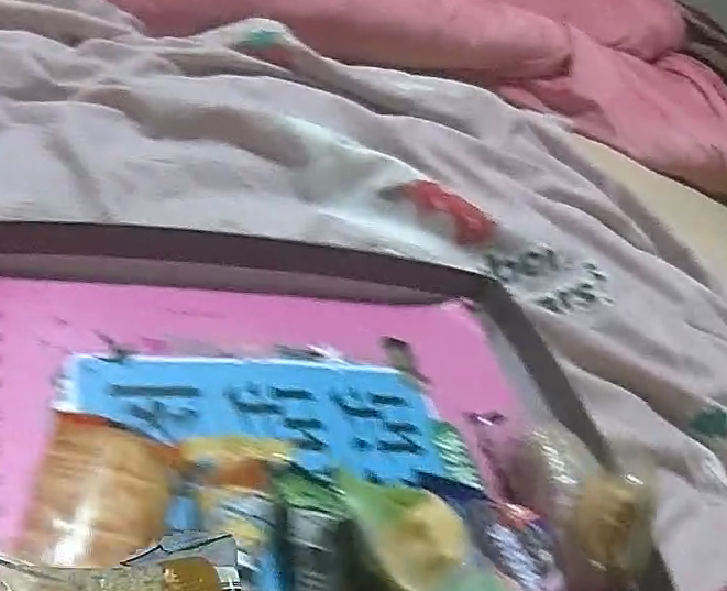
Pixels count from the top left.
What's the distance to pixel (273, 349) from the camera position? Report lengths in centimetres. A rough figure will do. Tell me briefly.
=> Measured from the camera, pixel (273, 349) is 31 centimetres away.
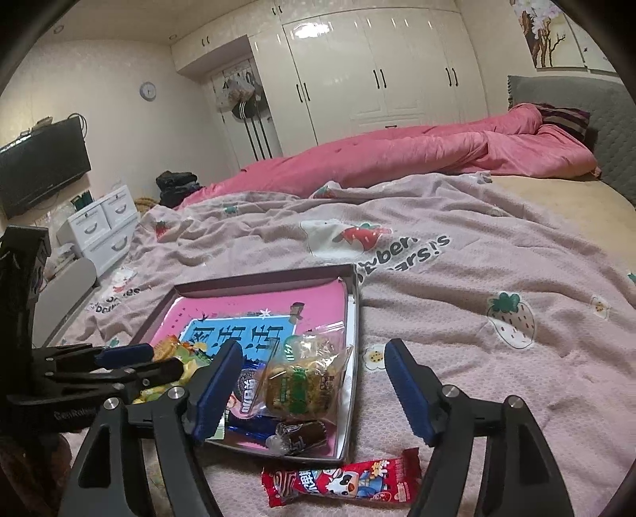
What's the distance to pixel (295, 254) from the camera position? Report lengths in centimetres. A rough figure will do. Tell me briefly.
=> Measured from the camera, pixel (295, 254) is 41 centimetres away.
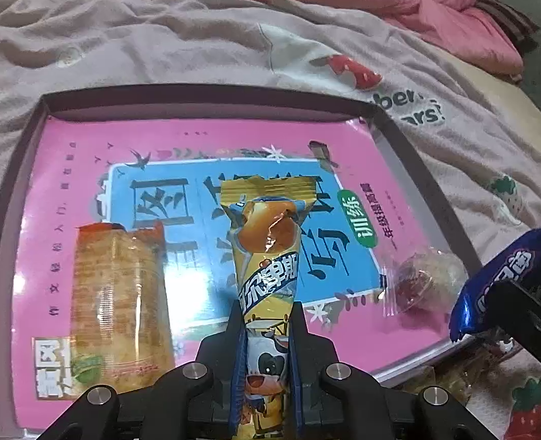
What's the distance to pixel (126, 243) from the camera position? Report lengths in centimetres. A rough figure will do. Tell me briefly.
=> Measured from the camera, pixel (126, 243) is 14 centimetres away.
